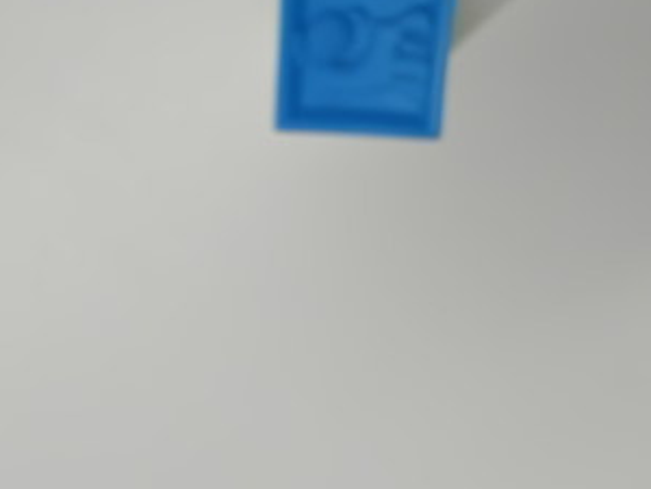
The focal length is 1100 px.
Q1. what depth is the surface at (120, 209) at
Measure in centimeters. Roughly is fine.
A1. about 47 cm

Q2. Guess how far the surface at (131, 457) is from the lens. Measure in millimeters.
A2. about 514 mm

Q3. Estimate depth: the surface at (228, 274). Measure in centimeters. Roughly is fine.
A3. about 48 cm

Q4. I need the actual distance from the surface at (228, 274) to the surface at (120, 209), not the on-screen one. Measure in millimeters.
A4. about 54 mm

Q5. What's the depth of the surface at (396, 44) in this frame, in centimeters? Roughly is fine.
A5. about 34 cm

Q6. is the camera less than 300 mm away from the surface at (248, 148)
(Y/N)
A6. N

